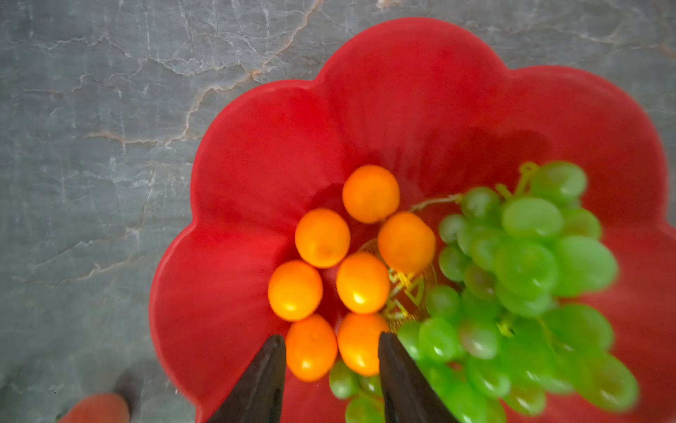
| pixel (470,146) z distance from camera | 5 inches. |
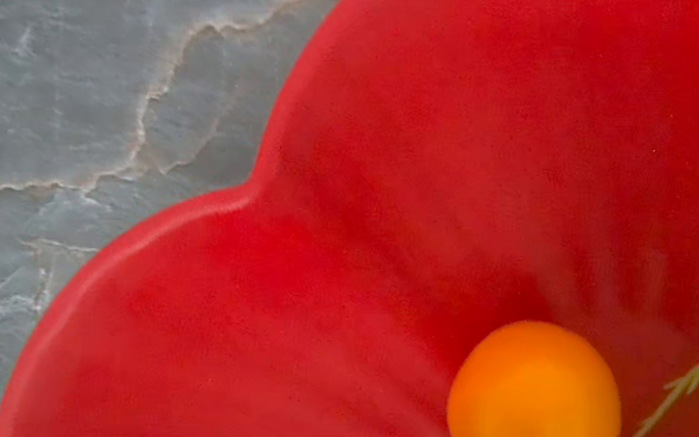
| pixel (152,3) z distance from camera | 7 inches. |
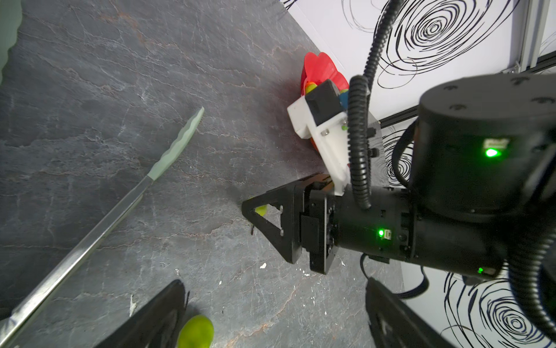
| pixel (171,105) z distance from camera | 9 inches. |
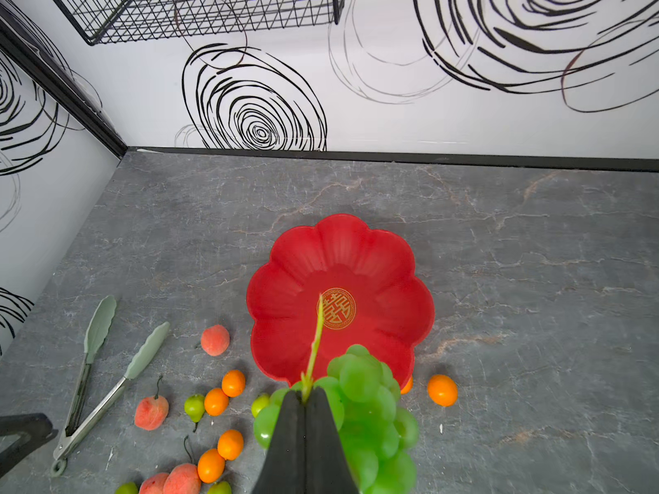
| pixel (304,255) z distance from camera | 18 inches. |
